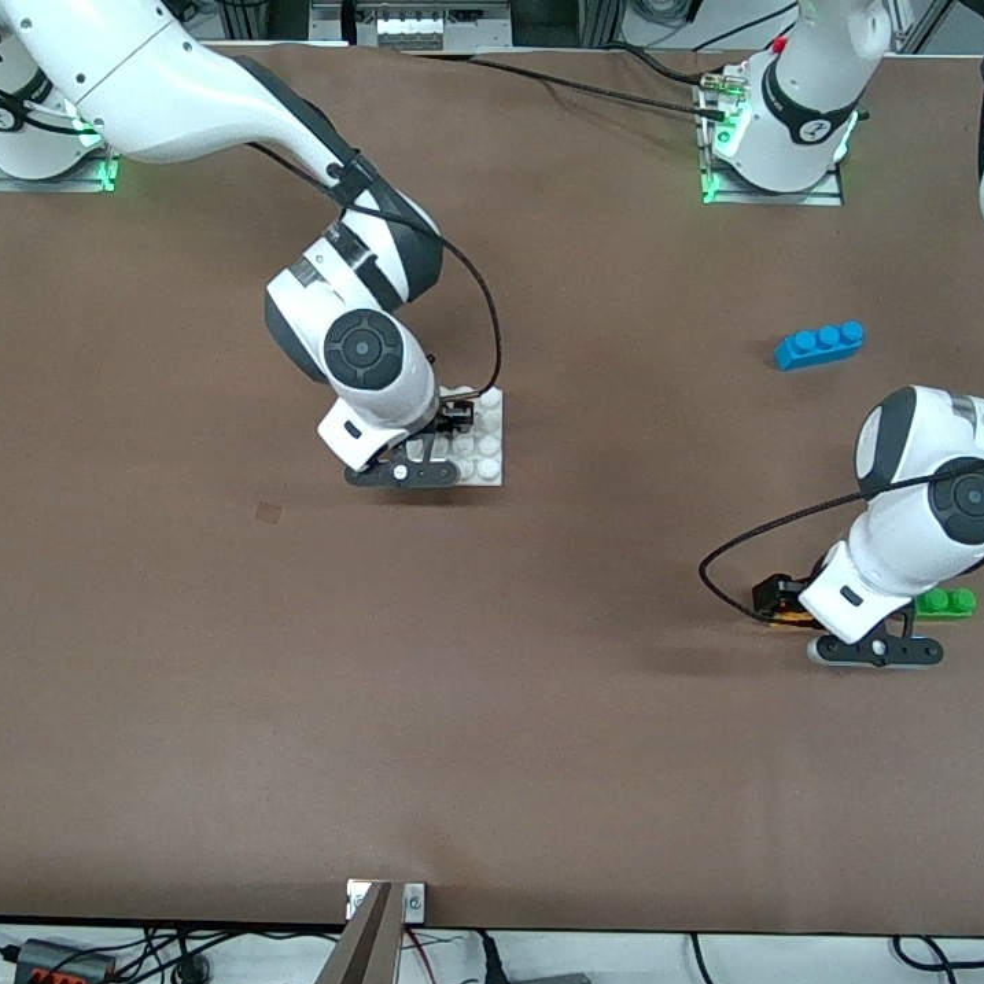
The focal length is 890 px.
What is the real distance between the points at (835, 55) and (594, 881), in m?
0.98
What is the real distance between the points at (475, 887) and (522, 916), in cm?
5.7
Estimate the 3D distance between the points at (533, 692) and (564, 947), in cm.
26.9
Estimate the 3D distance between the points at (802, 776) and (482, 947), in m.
0.40
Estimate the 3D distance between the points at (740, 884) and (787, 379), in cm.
62.0
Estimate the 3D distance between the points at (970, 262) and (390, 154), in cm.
81.1
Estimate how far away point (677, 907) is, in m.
0.97
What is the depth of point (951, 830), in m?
0.99
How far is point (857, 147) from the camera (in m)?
1.27
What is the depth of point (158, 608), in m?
1.07
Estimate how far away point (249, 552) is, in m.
1.10
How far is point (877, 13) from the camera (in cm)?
101.8
